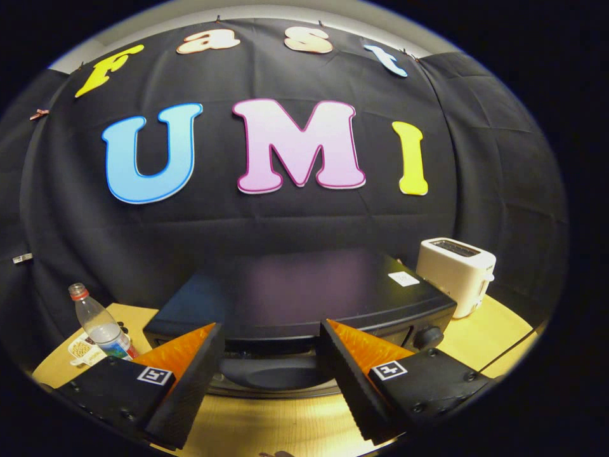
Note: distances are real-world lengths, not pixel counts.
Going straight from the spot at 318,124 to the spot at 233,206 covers 0.36m.
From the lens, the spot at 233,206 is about 0.50m away.
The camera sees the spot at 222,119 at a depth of 0.45m.
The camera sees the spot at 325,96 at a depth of 0.51m.
